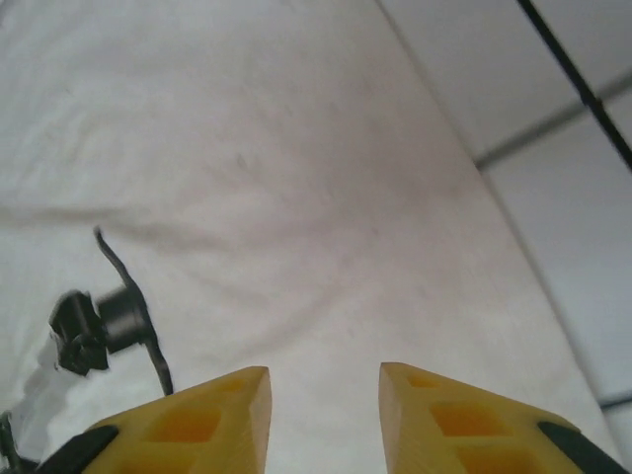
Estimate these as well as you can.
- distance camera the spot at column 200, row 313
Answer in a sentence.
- The spot at column 200, row 313 lies at roughly 0.22 m from the camera.
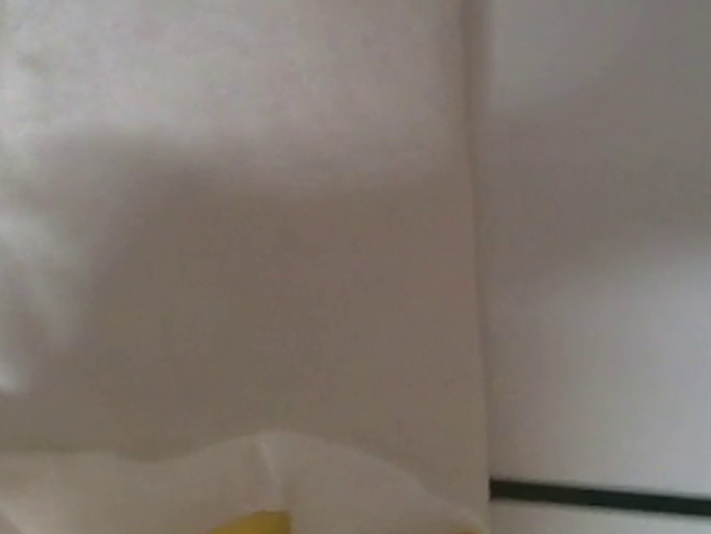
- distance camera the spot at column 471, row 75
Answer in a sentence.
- The spot at column 471, row 75 lies at roughly 0.15 m from the camera.
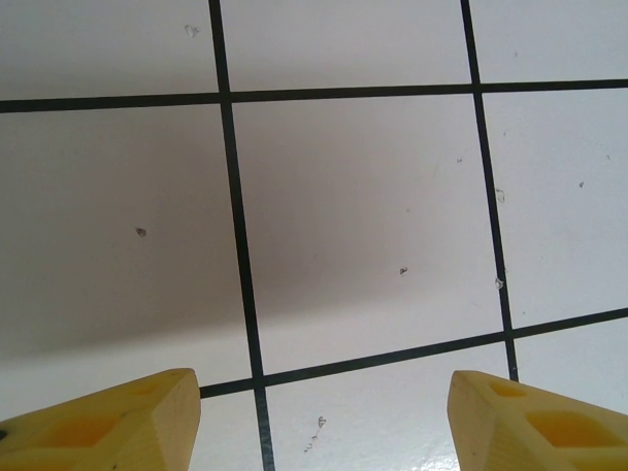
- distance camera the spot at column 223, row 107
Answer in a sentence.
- The spot at column 223, row 107 lies at roughly 0.14 m from the camera.
